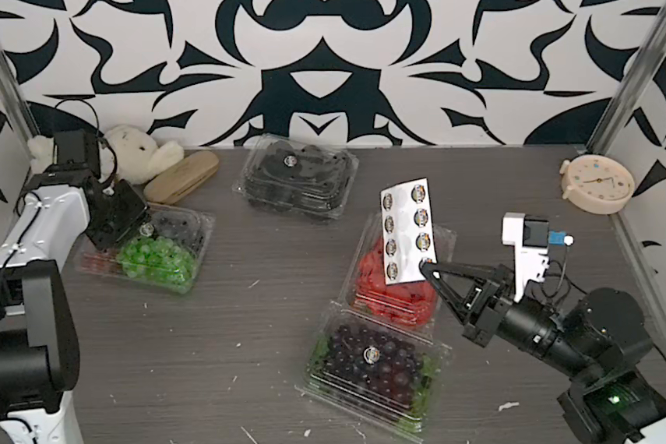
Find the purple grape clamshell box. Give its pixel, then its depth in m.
(389, 377), 0.842 m
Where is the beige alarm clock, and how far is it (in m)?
(591, 183), 1.140 m
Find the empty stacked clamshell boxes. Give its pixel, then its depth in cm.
(283, 169), 109.0 cm
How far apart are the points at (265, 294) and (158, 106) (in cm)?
45.6
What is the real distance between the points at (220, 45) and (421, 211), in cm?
57.1
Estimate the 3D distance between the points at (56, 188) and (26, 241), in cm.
12.6
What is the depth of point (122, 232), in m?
0.89
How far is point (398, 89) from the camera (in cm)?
116.5
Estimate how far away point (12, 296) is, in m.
0.56
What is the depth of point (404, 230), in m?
0.71
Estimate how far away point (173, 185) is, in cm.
112.7
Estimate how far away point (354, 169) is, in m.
1.12
